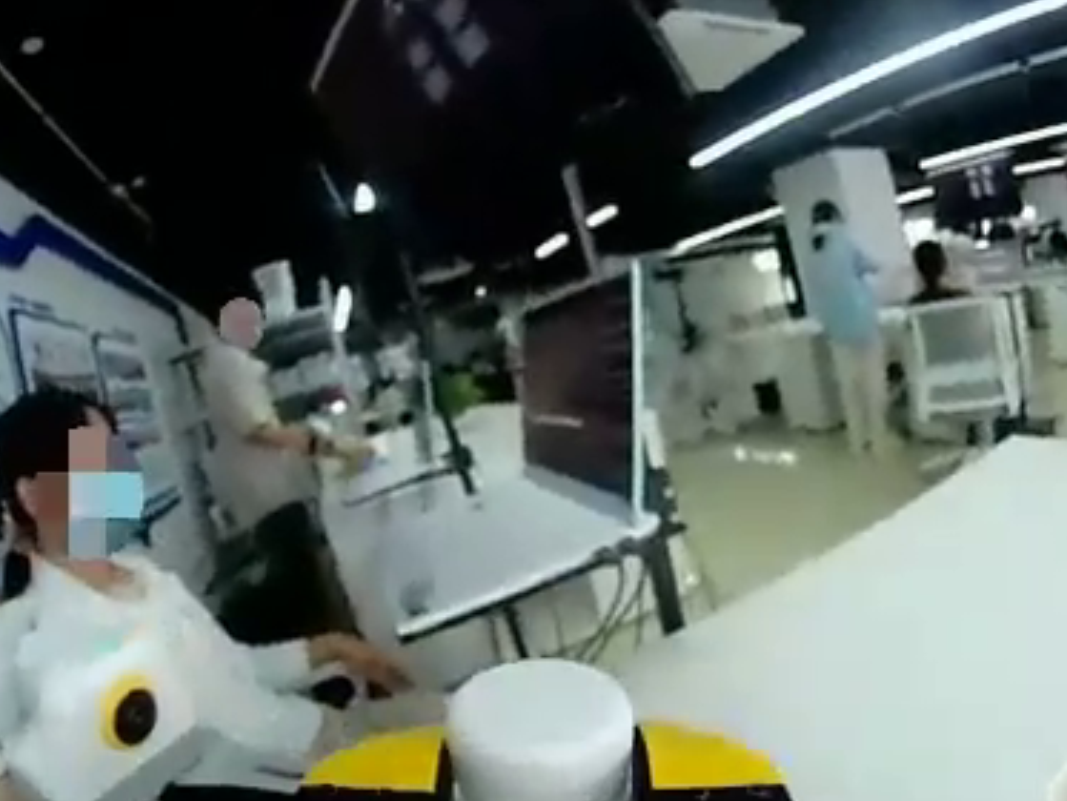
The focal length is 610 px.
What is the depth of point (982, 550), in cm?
56.7
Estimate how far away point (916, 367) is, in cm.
250.5
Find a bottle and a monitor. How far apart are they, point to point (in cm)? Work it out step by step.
Bottle: pixel (536, 730), depth ≈ 9.4 cm
Monitor: pixel (582, 338), depth ≈ 64.3 cm
Gap in the image plane ≈ 17.9 cm
Depth gap = 64.3 - 9.4 = 54.9 cm
Distance = √(gap in the image plane² + depth gap²) = √(17.9² + 54.9²) = 57.7 cm
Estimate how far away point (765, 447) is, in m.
4.199
